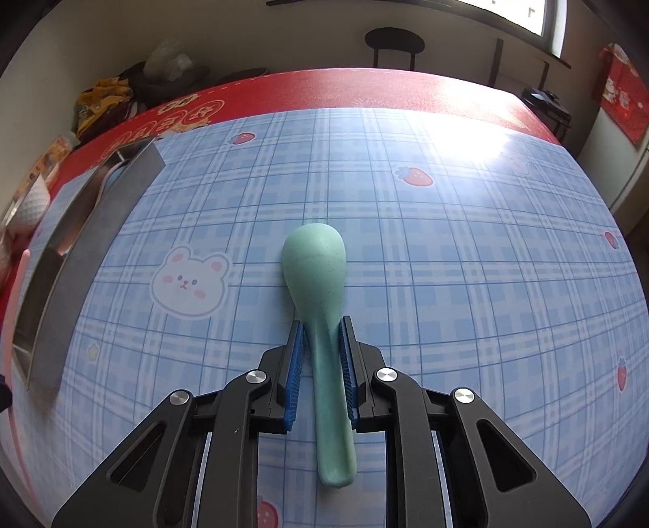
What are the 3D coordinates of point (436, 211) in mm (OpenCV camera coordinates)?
(81, -38, 166)

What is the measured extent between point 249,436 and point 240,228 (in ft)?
0.466

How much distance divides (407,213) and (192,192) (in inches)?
7.19

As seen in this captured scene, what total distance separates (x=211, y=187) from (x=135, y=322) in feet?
0.425

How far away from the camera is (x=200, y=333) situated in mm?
132

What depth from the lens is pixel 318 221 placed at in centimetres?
16.8

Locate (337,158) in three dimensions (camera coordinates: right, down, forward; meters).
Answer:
(0.011, -0.091, 0.203)

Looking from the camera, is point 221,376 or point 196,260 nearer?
point 221,376

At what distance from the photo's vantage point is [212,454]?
0.145 feet

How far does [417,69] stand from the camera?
838 mm

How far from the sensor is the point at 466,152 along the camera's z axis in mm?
205

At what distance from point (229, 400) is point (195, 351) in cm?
7.8

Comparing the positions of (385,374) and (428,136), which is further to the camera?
(428,136)

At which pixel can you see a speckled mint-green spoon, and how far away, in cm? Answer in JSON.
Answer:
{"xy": [318, 275], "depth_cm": 12.4}

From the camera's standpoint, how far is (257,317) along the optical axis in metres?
0.135

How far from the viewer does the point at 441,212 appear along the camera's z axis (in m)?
0.166

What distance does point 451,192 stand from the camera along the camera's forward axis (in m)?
0.176
